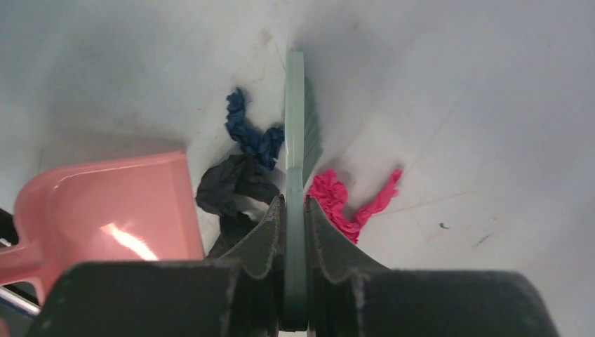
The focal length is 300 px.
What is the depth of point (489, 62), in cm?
25.0
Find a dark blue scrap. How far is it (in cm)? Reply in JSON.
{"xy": [261, 145], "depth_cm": 25.7}
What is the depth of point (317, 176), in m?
0.266
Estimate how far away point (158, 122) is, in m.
0.251
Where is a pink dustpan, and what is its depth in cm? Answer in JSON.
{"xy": [106, 210], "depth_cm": 26.4}
